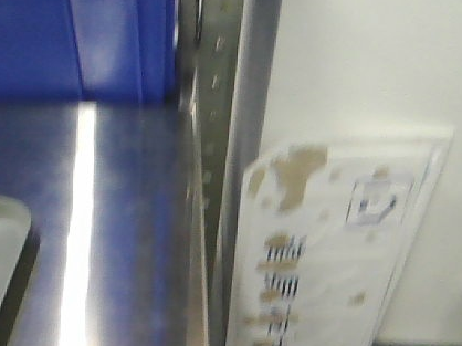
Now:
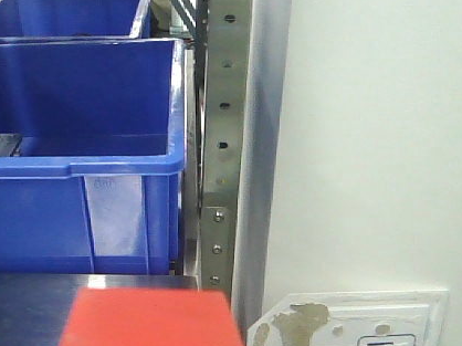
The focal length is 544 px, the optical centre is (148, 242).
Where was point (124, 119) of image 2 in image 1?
out of view
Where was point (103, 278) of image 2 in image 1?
[92, 111]
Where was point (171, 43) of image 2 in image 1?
out of view
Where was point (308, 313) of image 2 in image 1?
[307, 155]
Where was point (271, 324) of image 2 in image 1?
[268, 165]
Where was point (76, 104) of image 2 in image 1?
out of view
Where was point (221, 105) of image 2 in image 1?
out of view
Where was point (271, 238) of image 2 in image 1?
[273, 73]
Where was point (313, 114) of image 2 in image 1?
out of view
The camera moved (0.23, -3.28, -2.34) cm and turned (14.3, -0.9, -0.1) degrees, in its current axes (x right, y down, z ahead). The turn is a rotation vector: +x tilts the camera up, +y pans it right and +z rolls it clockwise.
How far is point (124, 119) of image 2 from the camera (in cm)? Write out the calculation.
Same point in image 1: out of view, so can't triangulate
Estimated depth ≈ 97.7 cm
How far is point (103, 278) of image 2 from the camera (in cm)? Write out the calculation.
Same point in image 1: (92, 111)
Lens distortion: small
Corrected for the turn = (92, 111) rotated by (-14.3, 0.9, 0.1) degrees = (102, 249)
Shift in y = 249 - 278 = -29 px
Pixels from centre = 249 - 242 = 7 px
Depth = (focal length × move down - pixels from centre × move ahead) / shift = (544 × (-3.28) - 7 × (-2.34)) / (-29) = (-1784.32 - (-16.38)) / (-29) = -1767.94 / (-29) = 61.0 cm
